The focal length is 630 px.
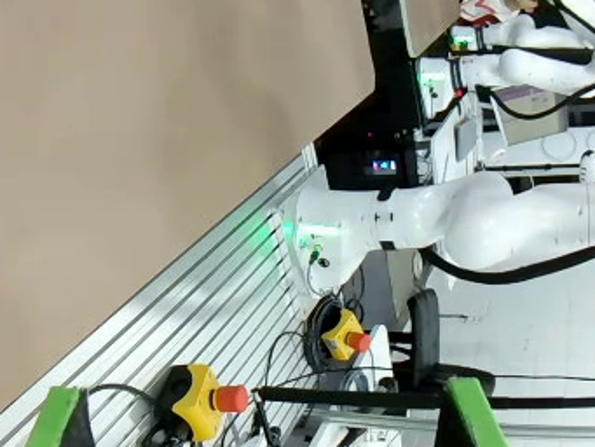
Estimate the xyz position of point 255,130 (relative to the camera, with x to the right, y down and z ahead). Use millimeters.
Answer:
(-52, -118, 790)

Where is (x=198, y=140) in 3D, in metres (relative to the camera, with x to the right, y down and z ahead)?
(-0.107, -0.090, 0.674)

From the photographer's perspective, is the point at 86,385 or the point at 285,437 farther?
the point at 285,437

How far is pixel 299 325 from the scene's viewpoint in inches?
46.95

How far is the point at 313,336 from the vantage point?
1206 millimetres

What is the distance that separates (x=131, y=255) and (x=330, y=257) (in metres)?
0.639

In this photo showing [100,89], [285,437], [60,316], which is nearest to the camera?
[60,316]

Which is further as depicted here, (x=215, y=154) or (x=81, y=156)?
(x=215, y=154)

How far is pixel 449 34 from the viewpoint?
2.627m

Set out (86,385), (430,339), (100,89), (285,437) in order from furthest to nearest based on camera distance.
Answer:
(430,339) → (285,437) → (86,385) → (100,89)

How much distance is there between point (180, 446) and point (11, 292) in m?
0.406

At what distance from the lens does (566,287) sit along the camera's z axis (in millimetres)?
4259

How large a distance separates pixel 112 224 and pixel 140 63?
161 millimetres

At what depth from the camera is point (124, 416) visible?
73.8 cm

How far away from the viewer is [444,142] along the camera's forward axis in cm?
252.7

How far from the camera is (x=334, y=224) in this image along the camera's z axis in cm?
114.1

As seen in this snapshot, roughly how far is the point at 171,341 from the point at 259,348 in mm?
241

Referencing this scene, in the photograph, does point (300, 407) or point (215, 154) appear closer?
point (215, 154)

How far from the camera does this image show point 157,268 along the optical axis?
1.982ft

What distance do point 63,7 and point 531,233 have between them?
79.3 centimetres

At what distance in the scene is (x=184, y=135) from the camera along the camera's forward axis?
652 mm

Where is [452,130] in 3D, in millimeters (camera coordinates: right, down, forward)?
(663, -396, 2623)

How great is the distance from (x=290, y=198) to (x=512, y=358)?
305.3cm
